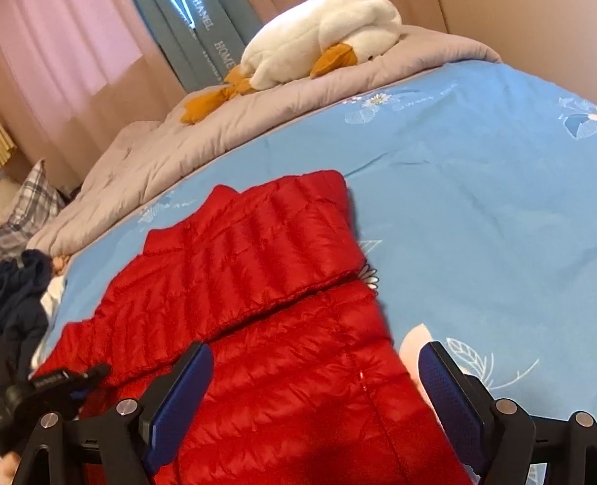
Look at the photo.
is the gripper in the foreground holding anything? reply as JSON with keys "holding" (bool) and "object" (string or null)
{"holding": false, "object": null}

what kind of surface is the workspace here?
a bed with a blue floral sheet

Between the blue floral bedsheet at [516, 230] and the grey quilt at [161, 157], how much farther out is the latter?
525 mm

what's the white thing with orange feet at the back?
a plush duck toy

